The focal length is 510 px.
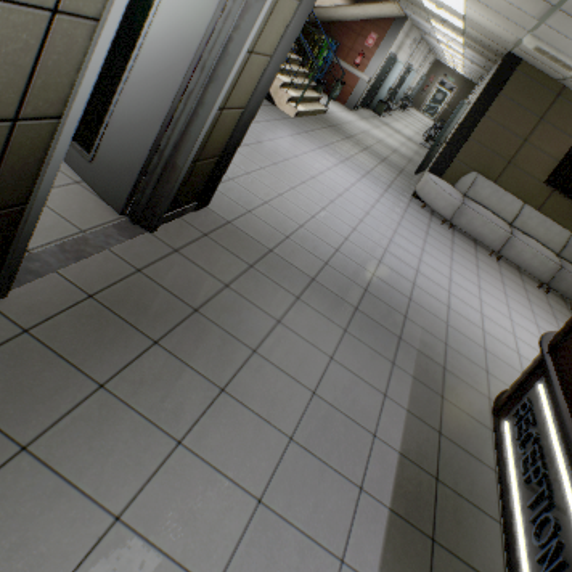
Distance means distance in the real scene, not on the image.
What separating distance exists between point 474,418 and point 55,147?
12.4ft

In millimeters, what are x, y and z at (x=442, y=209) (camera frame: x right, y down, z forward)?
(2972, -1468, 9339)

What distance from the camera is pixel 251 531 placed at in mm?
2641

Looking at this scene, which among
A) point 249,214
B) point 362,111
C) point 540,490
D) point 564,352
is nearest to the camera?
point 540,490

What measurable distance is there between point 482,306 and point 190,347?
478 centimetres

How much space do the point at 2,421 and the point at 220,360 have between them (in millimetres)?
1290

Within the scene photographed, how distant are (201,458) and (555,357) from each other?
295 cm

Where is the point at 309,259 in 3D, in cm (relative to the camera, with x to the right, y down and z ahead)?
(26, -30, 533)

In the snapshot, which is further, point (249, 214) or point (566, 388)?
point (249, 214)

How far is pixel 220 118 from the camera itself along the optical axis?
13.4 ft

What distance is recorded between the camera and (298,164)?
7892 millimetres

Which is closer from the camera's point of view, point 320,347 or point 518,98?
point 320,347

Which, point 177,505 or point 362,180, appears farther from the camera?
point 362,180

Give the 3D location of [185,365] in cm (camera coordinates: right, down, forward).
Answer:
(-59, 45, 328)

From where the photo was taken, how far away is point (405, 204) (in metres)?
9.32

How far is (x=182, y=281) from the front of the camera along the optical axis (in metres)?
3.94

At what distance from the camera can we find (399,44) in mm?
15982

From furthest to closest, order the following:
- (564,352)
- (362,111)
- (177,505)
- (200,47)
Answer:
(362,111) > (564,352) > (200,47) > (177,505)

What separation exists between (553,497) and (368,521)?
3.83ft

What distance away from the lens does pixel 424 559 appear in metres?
3.00

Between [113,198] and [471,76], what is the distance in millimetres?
25459

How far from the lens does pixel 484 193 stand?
9554 millimetres

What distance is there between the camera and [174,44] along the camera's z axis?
361 centimetres
